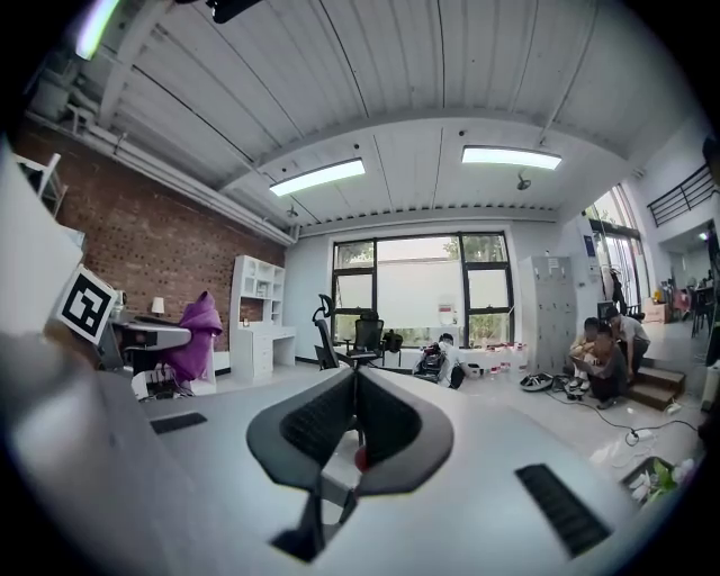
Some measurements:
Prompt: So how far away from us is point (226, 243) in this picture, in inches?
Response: 91.0 inches.

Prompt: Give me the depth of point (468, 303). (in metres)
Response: 2.729 metres.

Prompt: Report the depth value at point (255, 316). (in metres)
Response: 2.820 metres.

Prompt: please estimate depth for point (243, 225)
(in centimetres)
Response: 260.3 centimetres.

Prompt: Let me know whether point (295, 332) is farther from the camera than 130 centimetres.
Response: Yep.

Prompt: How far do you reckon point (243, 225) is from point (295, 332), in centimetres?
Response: 218.1 centimetres.

